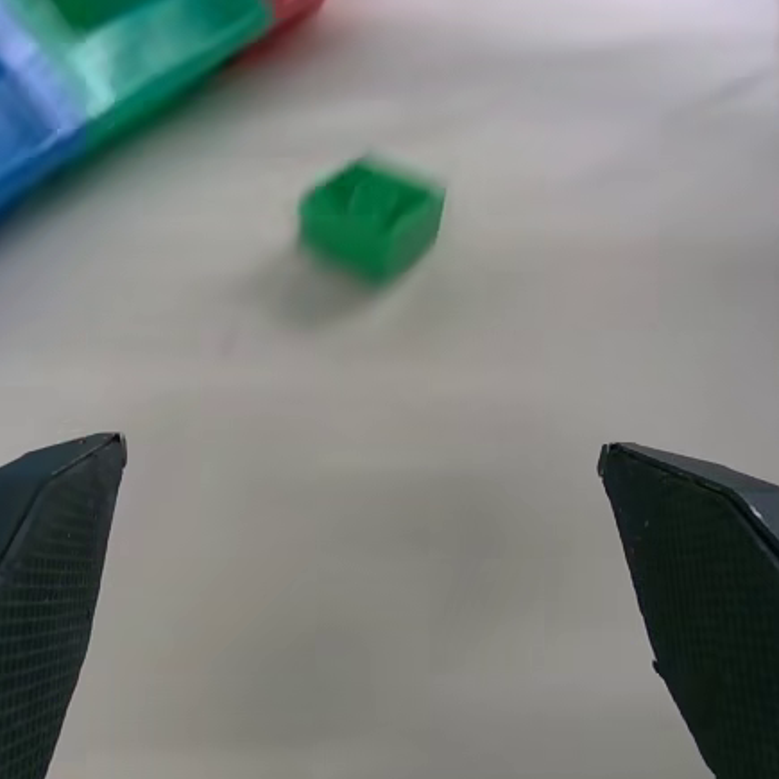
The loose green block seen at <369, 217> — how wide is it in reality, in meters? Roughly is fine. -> Approximately 0.04 m.
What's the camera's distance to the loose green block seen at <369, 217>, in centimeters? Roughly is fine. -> About 21 cm from the camera.
